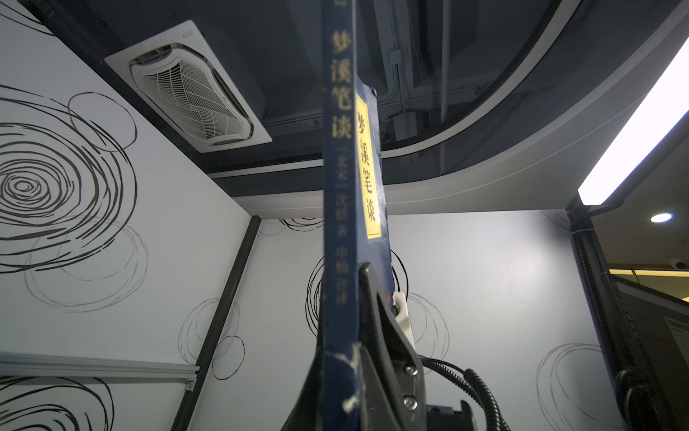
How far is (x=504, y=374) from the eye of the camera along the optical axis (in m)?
0.524

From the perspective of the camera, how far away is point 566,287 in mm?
562

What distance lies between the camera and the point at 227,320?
82.3cm

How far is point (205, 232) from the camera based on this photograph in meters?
0.791

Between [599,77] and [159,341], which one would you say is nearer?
[159,341]

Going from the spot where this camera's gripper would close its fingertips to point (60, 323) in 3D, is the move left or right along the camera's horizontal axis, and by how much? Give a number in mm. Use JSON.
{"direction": "left", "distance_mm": 566}

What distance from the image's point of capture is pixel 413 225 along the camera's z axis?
772mm

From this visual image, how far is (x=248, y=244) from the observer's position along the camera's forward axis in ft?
3.103

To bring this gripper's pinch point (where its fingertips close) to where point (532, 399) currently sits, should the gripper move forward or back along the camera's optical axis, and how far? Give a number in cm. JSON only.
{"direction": "forward", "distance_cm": 39.7}

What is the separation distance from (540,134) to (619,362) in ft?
5.814

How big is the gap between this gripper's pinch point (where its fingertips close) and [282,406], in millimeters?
699

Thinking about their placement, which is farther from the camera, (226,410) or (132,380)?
(226,410)

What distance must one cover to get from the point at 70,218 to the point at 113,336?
10.40 inches

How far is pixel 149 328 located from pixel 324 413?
2.591 feet

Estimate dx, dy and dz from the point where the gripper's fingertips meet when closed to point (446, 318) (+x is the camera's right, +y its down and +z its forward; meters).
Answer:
(0.267, 0.184, 0.518)

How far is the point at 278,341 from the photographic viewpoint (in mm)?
727

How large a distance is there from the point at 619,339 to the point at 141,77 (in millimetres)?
2882

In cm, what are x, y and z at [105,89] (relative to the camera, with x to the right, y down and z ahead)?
(-54.6, -28.0, 55.4)

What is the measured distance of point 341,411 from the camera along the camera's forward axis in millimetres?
63

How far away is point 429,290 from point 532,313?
22.8 cm

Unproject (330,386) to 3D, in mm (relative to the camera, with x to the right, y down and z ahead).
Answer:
(-3, 41, 64)

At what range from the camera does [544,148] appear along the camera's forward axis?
178.4 centimetres

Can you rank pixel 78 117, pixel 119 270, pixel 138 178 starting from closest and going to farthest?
pixel 78 117, pixel 119 270, pixel 138 178

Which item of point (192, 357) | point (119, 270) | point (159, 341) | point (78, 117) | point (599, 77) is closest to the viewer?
point (78, 117)

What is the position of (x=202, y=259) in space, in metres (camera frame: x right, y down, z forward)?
(-0.453, 0.123, 0.783)

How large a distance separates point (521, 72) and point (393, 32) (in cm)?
88.3

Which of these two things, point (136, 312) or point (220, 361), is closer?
point (136, 312)
